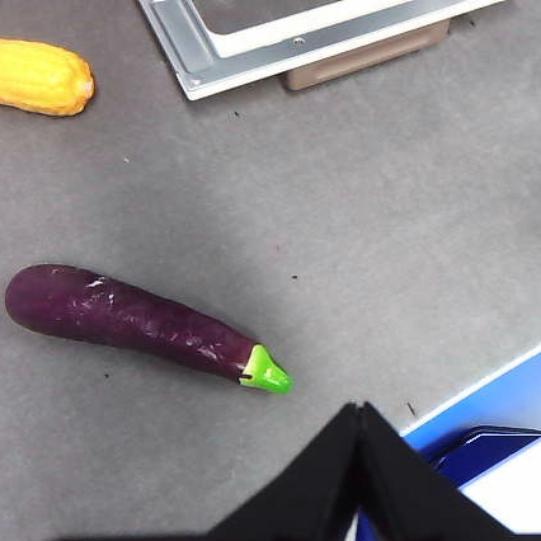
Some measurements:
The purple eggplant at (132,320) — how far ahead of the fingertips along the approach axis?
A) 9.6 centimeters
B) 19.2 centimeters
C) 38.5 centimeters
B
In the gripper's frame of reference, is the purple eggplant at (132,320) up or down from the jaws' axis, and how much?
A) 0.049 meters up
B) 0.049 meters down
B
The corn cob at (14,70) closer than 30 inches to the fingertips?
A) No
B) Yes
B
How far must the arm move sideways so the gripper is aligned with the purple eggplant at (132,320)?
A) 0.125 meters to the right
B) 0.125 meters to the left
B
